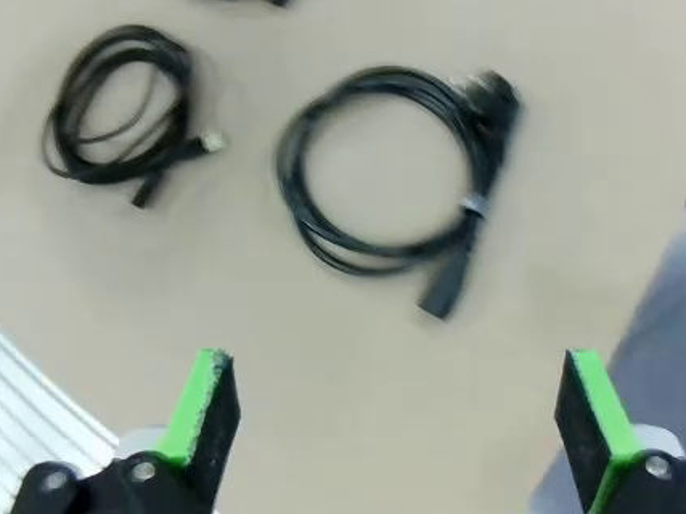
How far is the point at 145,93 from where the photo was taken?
0.455m

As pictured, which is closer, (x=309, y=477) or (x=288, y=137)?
(x=309, y=477)

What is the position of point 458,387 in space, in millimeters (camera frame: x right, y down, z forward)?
(81, 93, 397)

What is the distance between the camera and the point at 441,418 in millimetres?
396

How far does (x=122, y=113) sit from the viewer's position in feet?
1.494

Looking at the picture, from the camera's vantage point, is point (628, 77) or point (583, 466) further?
point (628, 77)

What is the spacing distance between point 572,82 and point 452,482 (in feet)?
1.042

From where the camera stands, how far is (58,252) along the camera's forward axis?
44.4 centimetres

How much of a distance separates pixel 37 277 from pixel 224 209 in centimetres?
17.7

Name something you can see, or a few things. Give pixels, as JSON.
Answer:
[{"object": "power cord", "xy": [473, 182]}]

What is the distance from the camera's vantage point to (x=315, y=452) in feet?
1.319

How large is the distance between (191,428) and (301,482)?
30.5 cm

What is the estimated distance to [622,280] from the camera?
1.290ft

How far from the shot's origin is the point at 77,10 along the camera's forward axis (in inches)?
18.87

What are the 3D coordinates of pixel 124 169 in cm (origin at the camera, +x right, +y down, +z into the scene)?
(-17.4, -6.7, 43.5)

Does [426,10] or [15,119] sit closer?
[426,10]

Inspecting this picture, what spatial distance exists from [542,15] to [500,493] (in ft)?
1.234

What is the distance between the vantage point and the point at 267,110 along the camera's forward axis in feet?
1.446
